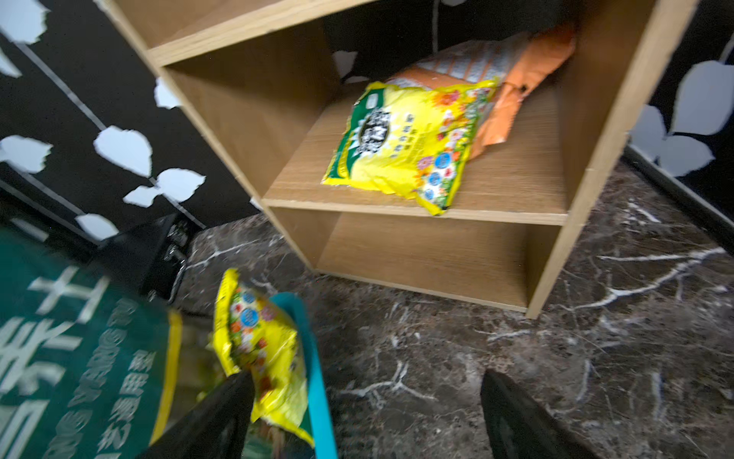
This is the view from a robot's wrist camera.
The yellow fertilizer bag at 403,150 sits 193 mm from the gripper's fingertips.
